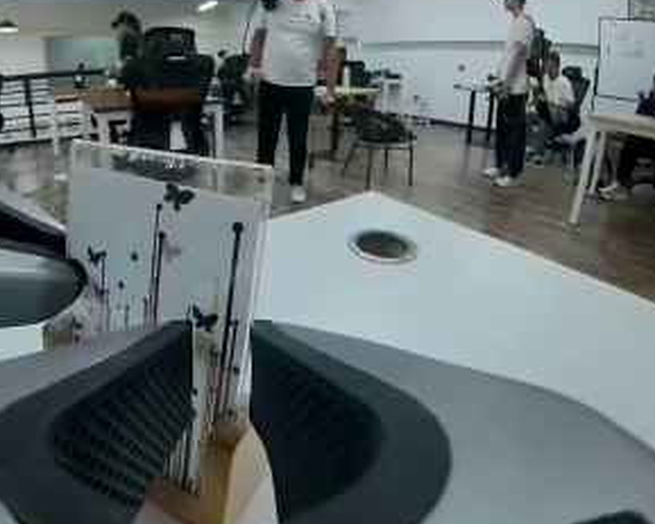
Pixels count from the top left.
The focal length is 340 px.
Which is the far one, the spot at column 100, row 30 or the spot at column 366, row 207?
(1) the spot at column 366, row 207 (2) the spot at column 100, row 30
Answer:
(2) the spot at column 100, row 30
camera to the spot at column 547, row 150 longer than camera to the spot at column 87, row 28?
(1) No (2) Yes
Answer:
(1) No
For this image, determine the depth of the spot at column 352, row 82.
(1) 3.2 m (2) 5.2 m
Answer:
(1) 3.2 m
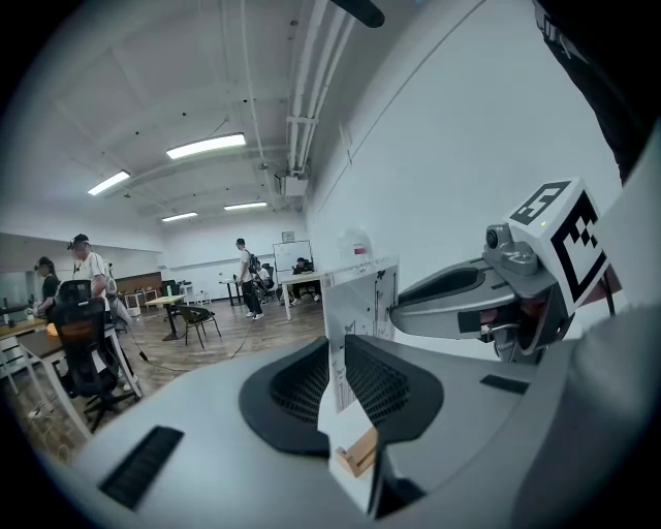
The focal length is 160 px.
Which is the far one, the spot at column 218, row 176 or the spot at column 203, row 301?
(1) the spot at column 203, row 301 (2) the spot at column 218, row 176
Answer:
(1) the spot at column 203, row 301
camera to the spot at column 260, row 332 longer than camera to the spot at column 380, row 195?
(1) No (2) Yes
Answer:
(2) Yes
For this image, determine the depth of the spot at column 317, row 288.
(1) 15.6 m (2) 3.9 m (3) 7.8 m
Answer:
(2) 3.9 m
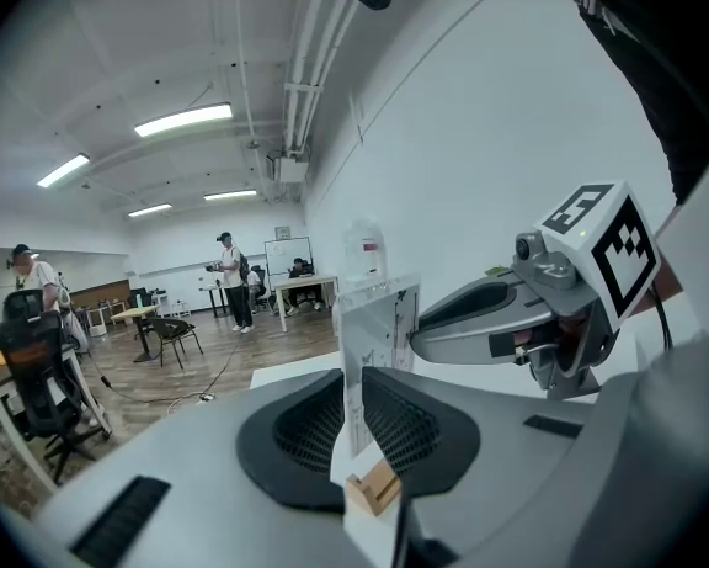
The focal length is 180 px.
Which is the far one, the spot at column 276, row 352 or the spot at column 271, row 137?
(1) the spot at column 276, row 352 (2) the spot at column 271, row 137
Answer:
(2) the spot at column 271, row 137
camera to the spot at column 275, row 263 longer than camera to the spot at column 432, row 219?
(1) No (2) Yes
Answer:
(2) Yes
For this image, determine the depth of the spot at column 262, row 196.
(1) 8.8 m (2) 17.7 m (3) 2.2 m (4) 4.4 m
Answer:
(4) 4.4 m
